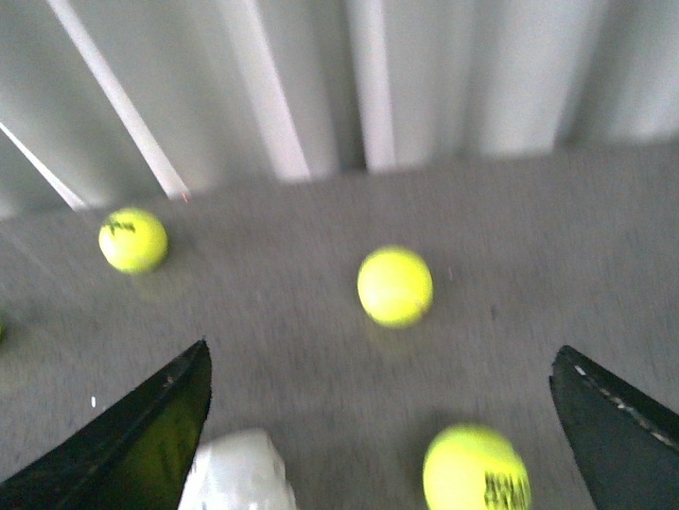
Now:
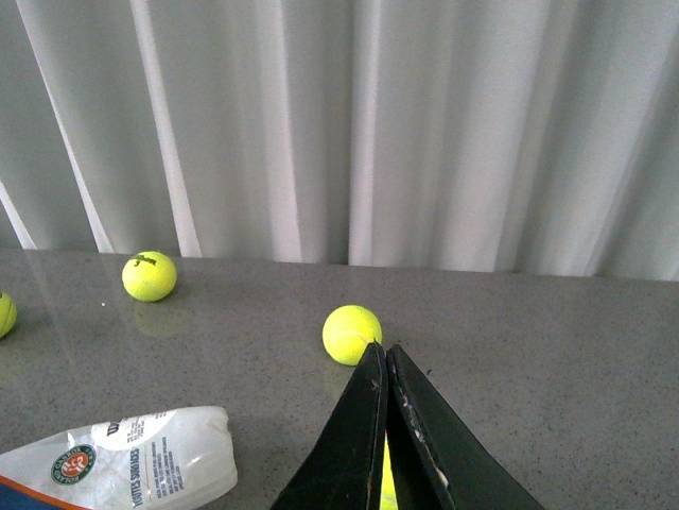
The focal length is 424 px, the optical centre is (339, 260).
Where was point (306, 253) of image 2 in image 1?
[313, 166]
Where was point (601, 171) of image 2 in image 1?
out of view
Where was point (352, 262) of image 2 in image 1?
[372, 165]
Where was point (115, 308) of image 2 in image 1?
[107, 285]
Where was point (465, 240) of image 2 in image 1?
[513, 115]
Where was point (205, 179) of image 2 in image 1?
[163, 99]
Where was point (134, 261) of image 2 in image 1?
[108, 229]
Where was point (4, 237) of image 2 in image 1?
out of view
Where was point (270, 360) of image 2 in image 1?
[300, 327]
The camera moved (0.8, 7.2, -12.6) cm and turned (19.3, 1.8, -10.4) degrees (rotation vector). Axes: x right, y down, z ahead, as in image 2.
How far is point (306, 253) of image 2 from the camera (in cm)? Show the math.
Match in image 1: (313, 166)
Lens distortion: small
With the camera's turn undone = (313, 166) rotated by (-19.3, -1.8, 10.4) degrees = (304, 305)
Parallax in y = 305 - 253 = 52 px
Pixels from centre = 305 - 260 = 45 px
Depth = (focal length * move down - pixels from centre * move ahead) / parallax = (424 * 7.2 - 45 * (-12.6)) / 52 = (3052.8 - (-567)) / 52 = 3619.8 / 52 = 69.6 cm
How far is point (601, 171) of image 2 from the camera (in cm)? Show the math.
Match in image 1: out of view, so can't triangulate
Depth by eye ≈ 58.4 cm
